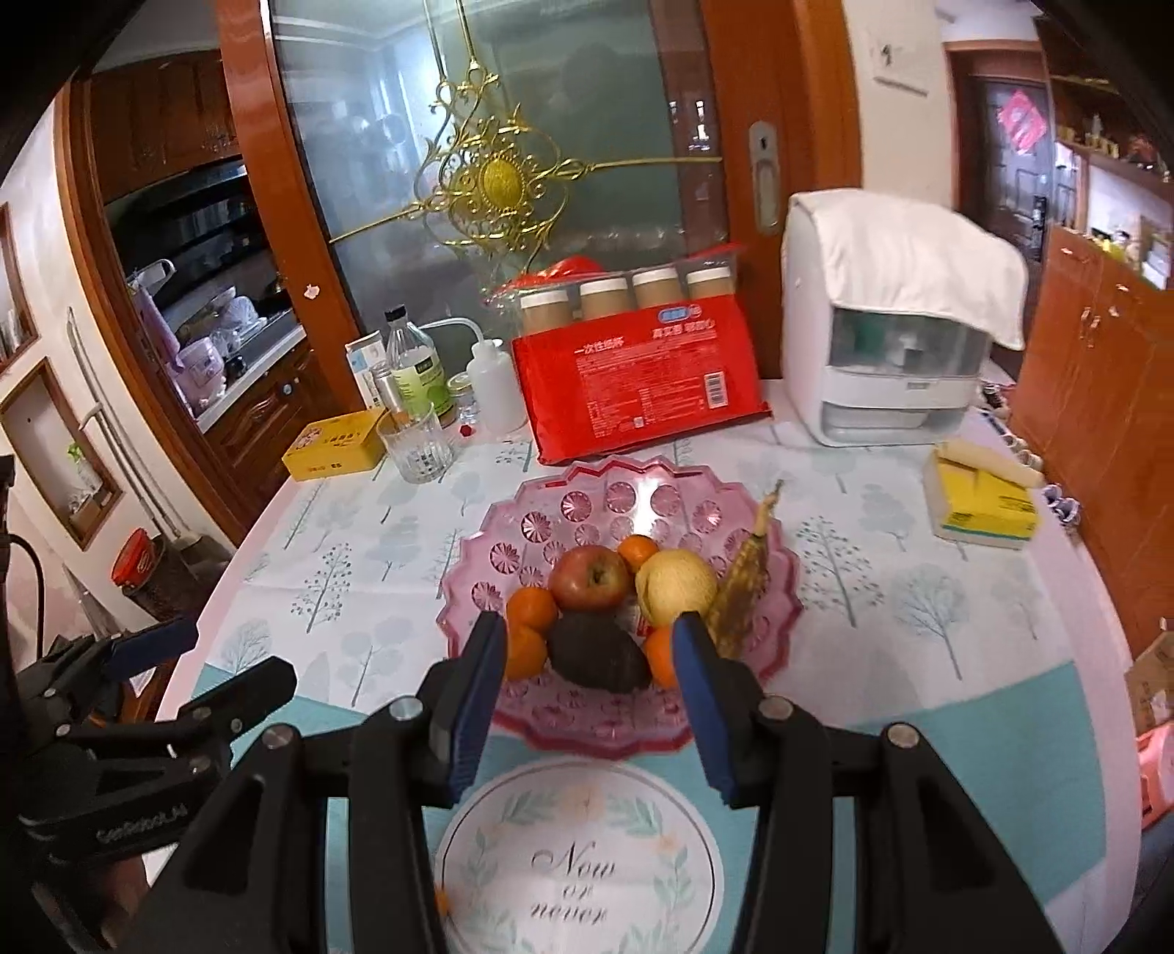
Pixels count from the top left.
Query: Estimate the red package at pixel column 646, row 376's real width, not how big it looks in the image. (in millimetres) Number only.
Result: 153
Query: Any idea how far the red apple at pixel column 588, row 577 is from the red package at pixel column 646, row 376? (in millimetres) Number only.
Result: 252
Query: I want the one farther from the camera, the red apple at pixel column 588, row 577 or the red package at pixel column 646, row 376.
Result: red package
